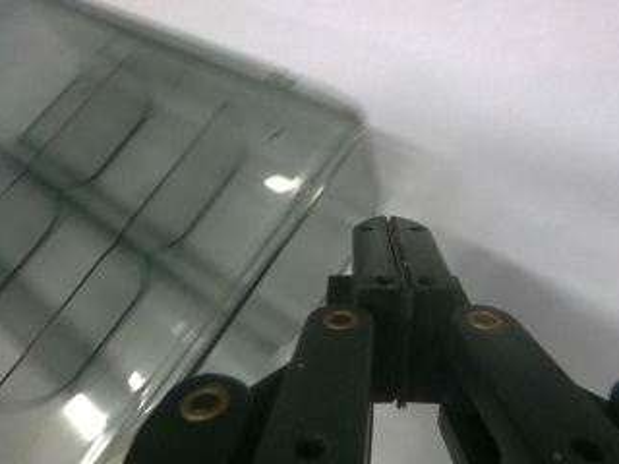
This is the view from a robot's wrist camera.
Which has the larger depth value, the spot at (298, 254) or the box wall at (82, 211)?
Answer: The box wall at (82, 211), it's more distant.
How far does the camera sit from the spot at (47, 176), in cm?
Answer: The camera is 19.4 cm from the spot at (47, 176).
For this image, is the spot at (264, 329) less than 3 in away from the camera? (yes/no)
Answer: no
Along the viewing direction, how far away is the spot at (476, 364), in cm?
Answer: Somewhere near 5.9 cm.
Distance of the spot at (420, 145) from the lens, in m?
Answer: Somewhere near 0.149 m.
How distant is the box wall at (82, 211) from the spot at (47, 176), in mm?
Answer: I get 30 mm.
